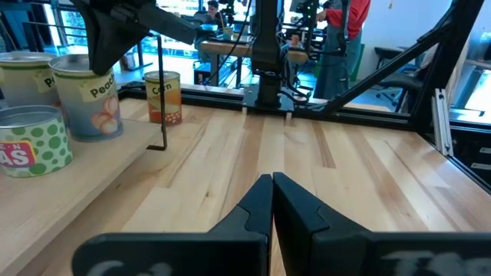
wondering how long the silver-topped can seen at (87, 90) is
0.117 m
Which is closer to where the photo was taken from, the orange can seen at (173, 116) or the silver-topped can seen at (87, 90)?
the silver-topped can
Distance, the silver-topped can seen at (87, 90) to the orange can seen at (173, 116)?
0.193 m
